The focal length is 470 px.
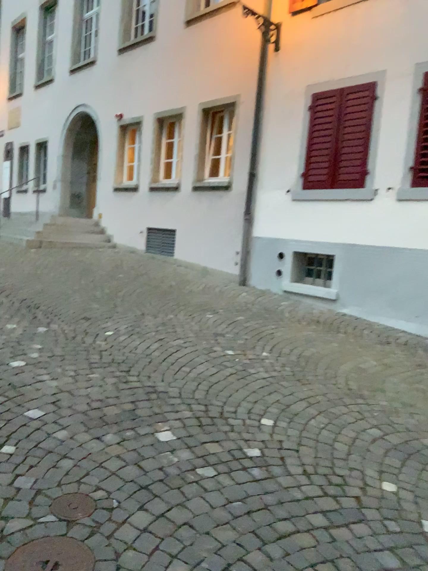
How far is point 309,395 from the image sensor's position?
354 cm

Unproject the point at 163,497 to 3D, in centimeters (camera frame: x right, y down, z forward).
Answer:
(-23, 97, 211)

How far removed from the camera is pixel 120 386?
3.27m

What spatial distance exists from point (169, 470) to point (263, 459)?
533mm

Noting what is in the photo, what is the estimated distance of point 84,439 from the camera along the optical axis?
2.50 meters

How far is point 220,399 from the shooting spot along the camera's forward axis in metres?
3.29

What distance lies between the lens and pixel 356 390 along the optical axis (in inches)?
147

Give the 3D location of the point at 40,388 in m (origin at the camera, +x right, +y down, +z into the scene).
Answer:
(-1.11, 0.70, 3.03)

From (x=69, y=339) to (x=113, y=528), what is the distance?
242cm

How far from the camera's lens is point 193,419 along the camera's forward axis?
2922mm

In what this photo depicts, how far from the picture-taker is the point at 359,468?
102 inches

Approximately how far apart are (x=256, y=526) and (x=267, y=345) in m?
2.69

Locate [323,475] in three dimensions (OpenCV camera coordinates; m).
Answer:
(0.58, 1.02, 2.47)

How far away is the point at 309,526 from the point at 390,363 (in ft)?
8.86

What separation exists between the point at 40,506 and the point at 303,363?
2741 millimetres

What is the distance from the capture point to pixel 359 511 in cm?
221

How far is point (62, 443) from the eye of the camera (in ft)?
7.97
